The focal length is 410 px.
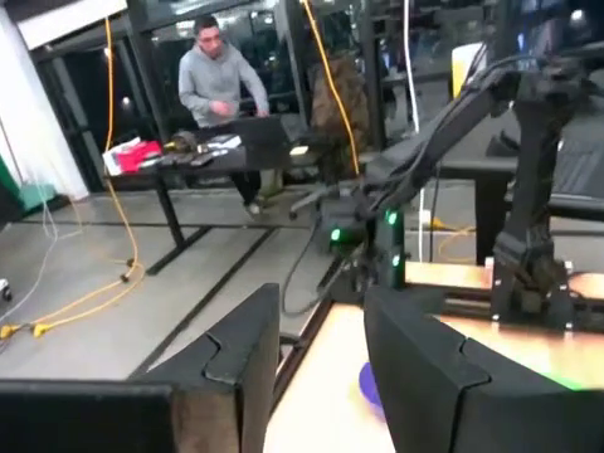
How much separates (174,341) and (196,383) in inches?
91.82

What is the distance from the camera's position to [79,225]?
4.04 metres

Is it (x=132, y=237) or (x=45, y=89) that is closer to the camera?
(x=132, y=237)

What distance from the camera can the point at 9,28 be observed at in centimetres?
376.8

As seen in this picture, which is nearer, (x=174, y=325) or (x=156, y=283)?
(x=174, y=325)

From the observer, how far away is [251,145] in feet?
8.09

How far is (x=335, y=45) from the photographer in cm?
333.6

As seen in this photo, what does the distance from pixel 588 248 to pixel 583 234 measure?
0.16 meters

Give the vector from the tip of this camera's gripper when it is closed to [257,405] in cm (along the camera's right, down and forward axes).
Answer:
(-1.3, 1.2, -3.7)

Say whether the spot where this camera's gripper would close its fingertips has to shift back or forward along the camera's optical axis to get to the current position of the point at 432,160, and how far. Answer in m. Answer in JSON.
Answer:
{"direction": "forward", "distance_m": 0.450}

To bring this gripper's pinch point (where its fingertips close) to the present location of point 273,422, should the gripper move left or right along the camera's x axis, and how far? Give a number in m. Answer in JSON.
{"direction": "left", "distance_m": 0.050}

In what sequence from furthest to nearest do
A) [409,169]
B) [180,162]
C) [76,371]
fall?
[180,162], [76,371], [409,169]

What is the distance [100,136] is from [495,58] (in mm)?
4392

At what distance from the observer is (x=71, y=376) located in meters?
2.08

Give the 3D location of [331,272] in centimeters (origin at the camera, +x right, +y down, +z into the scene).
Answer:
(17.8, 28.5, 253.2)

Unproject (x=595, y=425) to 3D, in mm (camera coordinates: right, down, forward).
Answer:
(27, 18, 38)

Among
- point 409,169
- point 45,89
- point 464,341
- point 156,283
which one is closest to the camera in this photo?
point 464,341

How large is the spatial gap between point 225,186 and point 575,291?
3.84 meters

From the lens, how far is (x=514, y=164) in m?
1.00

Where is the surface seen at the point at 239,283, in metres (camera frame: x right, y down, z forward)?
(-0.406, 0.370, 2.611)

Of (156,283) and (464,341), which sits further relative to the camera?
(156,283)

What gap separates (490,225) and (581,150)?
1.158 ft

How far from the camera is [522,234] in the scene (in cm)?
66.2

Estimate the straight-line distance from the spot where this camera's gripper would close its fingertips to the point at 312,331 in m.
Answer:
0.70

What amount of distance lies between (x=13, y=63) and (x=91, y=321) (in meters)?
3.00

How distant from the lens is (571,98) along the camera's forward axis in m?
0.55

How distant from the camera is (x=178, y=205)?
4.13 m
